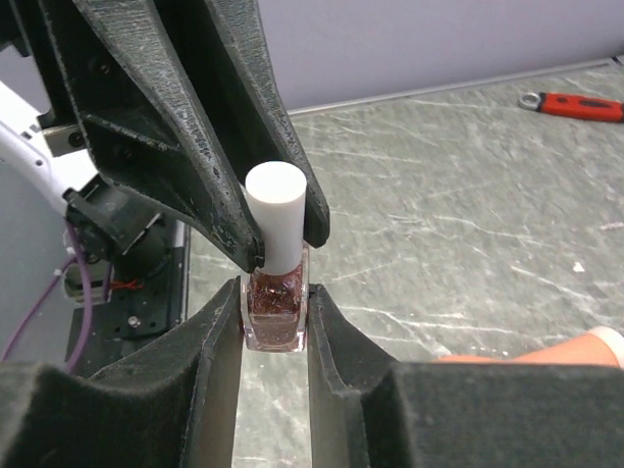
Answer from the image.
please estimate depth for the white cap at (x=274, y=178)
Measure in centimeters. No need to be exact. Somewhere near 11 centimeters.
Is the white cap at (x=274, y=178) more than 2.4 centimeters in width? No.
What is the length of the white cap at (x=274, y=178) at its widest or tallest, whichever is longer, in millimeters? Somewhere around 33 millimeters.
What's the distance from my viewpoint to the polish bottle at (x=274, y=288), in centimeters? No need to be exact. Approximately 13 centimeters.
